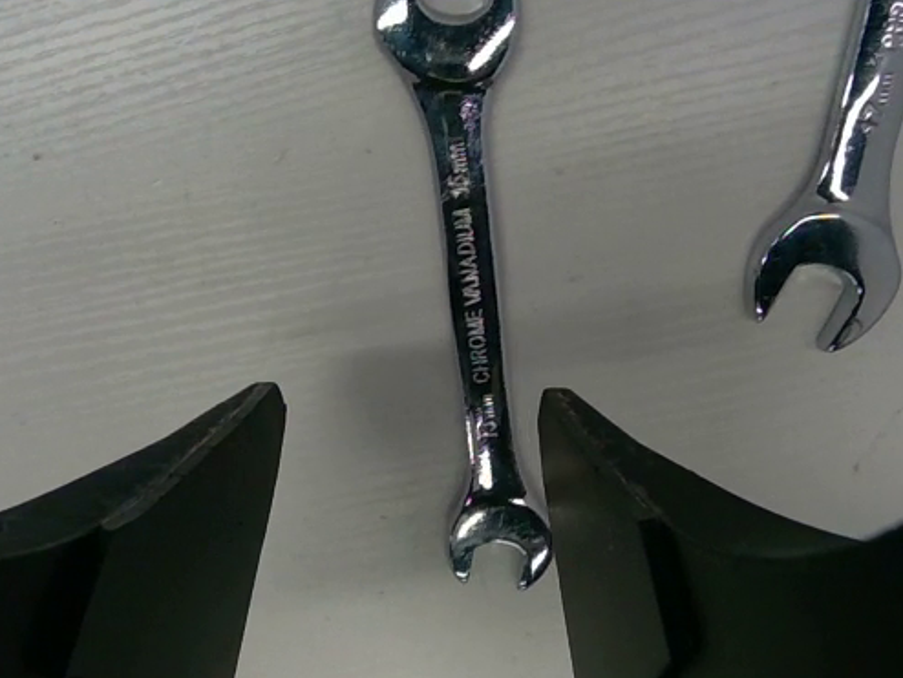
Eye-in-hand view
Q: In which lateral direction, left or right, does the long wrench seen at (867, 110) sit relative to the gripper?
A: Right.
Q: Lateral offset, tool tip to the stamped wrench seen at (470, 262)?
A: 13 millimetres to the right.
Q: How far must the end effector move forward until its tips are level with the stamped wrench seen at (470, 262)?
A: ~33 millimetres.
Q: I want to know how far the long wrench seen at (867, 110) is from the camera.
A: ~155 millimetres.
